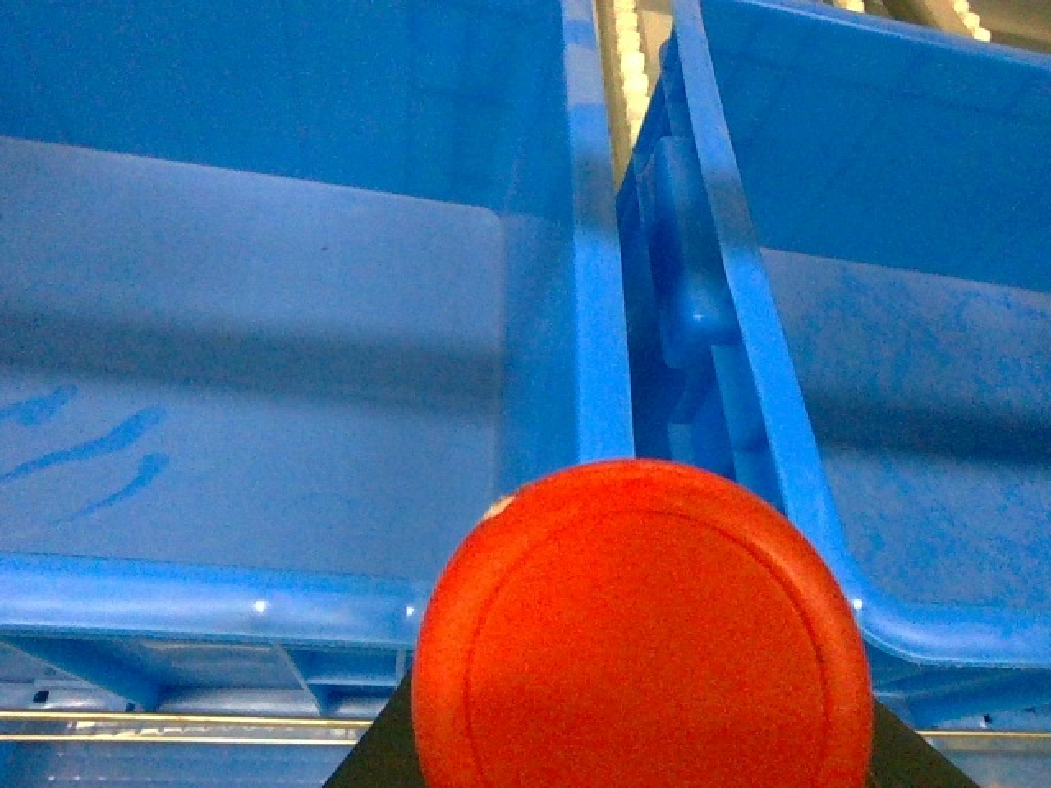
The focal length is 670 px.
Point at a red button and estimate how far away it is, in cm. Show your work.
Position in the image: (636, 627)
Edges: (424, 624), (854, 624)
Span in the image = 854 − 424 = 430 px
Real span ≈ 4.2 cm
Distance from the camera = focal length × real span ÷ span in the image = 670 × 4.2 ÷ 430 = 6.5 cm
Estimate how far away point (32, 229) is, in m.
0.358
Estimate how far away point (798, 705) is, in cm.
6.2
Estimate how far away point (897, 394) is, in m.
0.426
